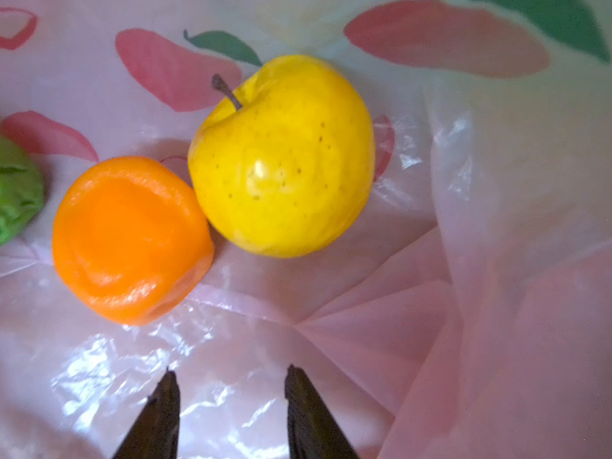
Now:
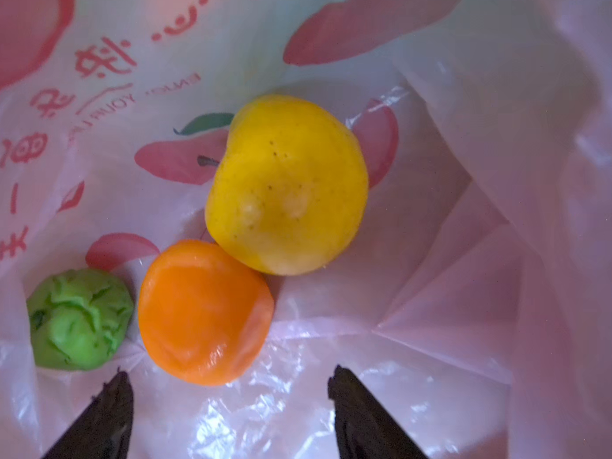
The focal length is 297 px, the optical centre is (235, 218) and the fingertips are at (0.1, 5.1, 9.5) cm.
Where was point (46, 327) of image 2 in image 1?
out of view
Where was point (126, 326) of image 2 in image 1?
[26, 223]
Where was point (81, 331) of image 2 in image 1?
out of view
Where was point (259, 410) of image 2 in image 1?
[150, 363]
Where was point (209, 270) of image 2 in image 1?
[167, 202]
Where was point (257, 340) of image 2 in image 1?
[180, 294]
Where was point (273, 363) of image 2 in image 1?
[183, 322]
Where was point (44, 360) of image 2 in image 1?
out of view
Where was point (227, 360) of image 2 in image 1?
[149, 302]
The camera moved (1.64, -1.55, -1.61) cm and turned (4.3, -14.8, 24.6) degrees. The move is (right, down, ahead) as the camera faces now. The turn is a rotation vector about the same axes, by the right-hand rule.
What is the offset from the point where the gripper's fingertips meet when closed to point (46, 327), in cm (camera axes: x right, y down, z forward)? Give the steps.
Same point in image 1: out of view, so can't triangulate
Depth by eye ≈ 18.5 cm
Right of the camera ≈ -11.8 cm
Down from the camera ≈ 6.3 cm
From the fingertips = (right, down, depth) - fingertips = (-11.8, 6.3, 18.5) - (0.1, 5.1, 9.5) = (-11.9, 1.2, 9.0) cm
Would closing now pinch that exact spot? no
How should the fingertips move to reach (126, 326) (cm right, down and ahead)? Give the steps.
Same point in image 1: (26, 223)
Lens distortion: small, but non-square pixels can throw off triangulation
Depth by eye ≈ 22.2 cm
Right of the camera ≈ -8.1 cm
Down from the camera ≈ 7.6 cm
From the fingertips = (right, down, depth) - fingertips = (-8.1, 7.6, 22.2) - (0.1, 5.1, 9.5) = (-8.2, 2.5, 12.7) cm
Would closing now pinch that exact spot? no
